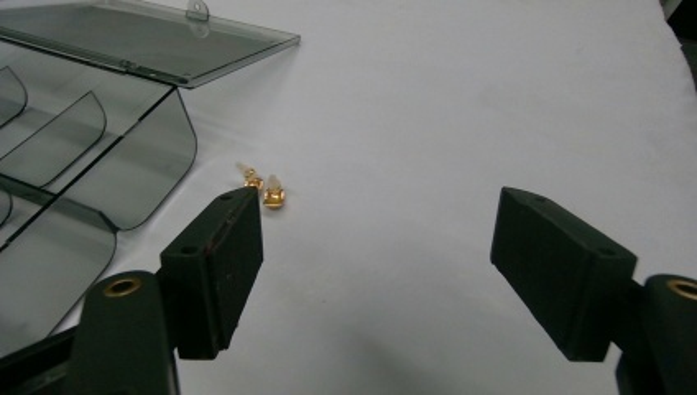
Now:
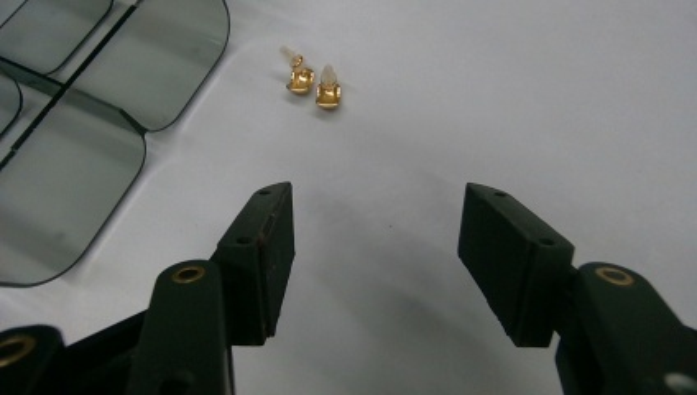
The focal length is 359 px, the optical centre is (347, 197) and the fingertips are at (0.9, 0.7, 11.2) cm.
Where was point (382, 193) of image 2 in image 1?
[317, 274]
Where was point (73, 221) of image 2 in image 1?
[38, 311]
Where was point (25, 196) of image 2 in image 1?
out of view
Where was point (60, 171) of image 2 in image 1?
[35, 268]
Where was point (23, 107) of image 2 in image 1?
[11, 215]
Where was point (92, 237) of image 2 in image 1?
[54, 326]
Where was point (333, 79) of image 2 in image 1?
[277, 185]
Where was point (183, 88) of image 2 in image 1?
[154, 195]
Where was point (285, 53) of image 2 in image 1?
[239, 167]
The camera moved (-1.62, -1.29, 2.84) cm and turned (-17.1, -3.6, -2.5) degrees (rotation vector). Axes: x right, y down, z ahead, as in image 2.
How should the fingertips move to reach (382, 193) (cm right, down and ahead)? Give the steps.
Same point in image 1: (317, 274)
Lens distortion: small
Corrected for the turn = (317, 274) rotated by (17.1, 3.6, 2.5) degrees = (339, 165)
Parallax in x = 339 − 382 = -43 px
Pixels from centre = 339 − 347 = -8 px
Depth = (focal length × move right − pixels from centre × move ahead) / parallax = (359 × (-1.62) − (-8) × 2.84) / (-43) = (-581.58 − (-22.72)) / (-43) = -558.86 / (-43) = 13.0 cm
Right of the camera = (x − centre x) × depth / focal length = (382 − 347) × 13.0 / 359 = 1.3 cm
Down from the camera = (y − centre y) × depth / focal length = (193 − 197) × 13.0 / 359 = -0.1 cm
Offset = (right, down, depth) − fingertips = (1.3, -0.1, 13.0) − (0.9, 0.7, 11.2) = (0.4, -0.8, 1.8) cm
Between the fingers? no
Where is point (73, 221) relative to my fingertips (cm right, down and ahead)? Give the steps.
Same point in image 1: (38, 311)
Lens distortion: small
Corrected for the turn = (38, 311) rotated by (17.1, 3.6, 2.5) degrees = (85, 186)
Parallax in y = 186 − 221 = -35 px
Pixels from centre = 186 − 197 = -11 px
Depth = (focal length × move down − pixels from centre × move ahead) / parallax = (359 × (-1.29) − (-11) × 2.84) / (-35) = (-463.11 − (-31.24)) / (-35) = -431.87 / (-35) = 12.3 cm
Right of the camera = (x − centre x) × depth / focal length = (73 − 347) × 12.3 / 359 = -9.4 cm
Down from the camera = (y − centre y) × depth / focal length = (221 − 197) × 12.3 / 359 = 0.8 cm
Offset = (right, down, depth) − fingertips = (-9.4, 0.8, 12.3) − (0.9, 0.7, 11.2) = (-10.3, 0.1, 1.1) cm
Between the fingers? no
